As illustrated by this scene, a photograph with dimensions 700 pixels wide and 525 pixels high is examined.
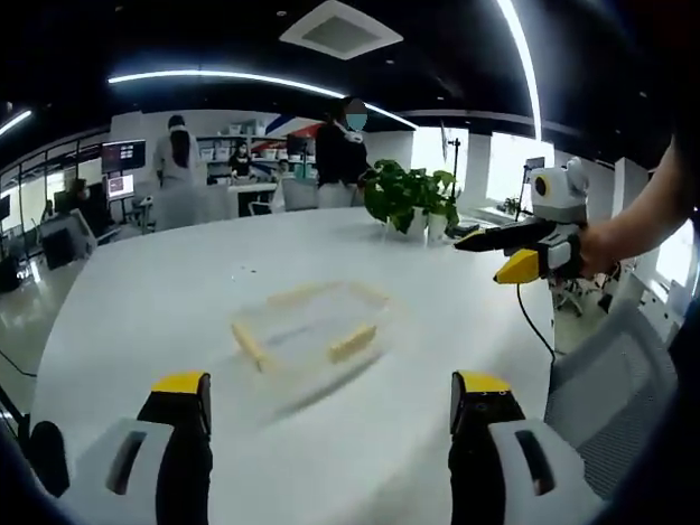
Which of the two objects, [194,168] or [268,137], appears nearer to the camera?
[194,168]

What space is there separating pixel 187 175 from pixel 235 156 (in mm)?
2499

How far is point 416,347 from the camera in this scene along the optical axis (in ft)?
1.055

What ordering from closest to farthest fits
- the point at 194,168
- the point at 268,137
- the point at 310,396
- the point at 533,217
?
1. the point at 310,396
2. the point at 533,217
3. the point at 194,168
4. the point at 268,137

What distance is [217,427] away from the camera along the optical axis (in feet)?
0.544

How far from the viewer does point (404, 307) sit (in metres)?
0.425

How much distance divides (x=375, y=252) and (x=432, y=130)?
238.78 inches

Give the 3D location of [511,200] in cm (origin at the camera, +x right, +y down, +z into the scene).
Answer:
(313.8, -119.0, 371.3)

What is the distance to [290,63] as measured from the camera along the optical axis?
9.208 feet

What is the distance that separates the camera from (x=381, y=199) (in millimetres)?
814

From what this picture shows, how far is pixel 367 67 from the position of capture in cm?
304.6

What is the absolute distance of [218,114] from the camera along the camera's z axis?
3.937 metres

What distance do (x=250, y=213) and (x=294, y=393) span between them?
114.96 inches

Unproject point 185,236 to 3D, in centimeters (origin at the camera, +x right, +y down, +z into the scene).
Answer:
(-61.0, -9.7, 72.6)

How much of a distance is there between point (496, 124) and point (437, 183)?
222.50 inches

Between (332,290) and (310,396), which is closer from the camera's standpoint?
(310,396)

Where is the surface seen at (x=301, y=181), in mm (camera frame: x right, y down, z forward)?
(-528, -894, 2487)

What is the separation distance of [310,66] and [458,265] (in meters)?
4.191

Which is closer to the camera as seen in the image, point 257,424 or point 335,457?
point 335,457

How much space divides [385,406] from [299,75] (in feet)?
15.741

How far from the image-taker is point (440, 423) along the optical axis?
0.650ft

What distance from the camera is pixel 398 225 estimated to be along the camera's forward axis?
83.8 centimetres

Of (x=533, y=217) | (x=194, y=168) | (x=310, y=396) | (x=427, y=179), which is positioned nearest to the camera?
(x=310, y=396)
